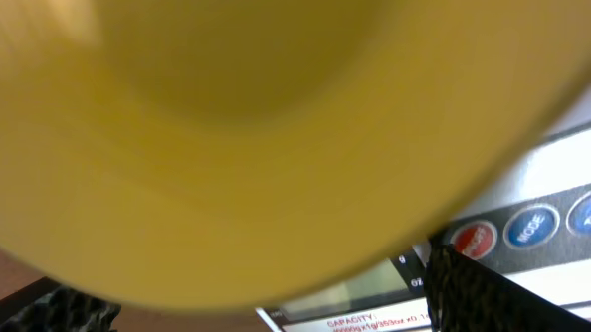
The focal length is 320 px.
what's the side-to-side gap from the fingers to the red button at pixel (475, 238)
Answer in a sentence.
The side offset from the fingertips to the red button at pixel (475, 238) works out to 5.8 centimeters to the right.
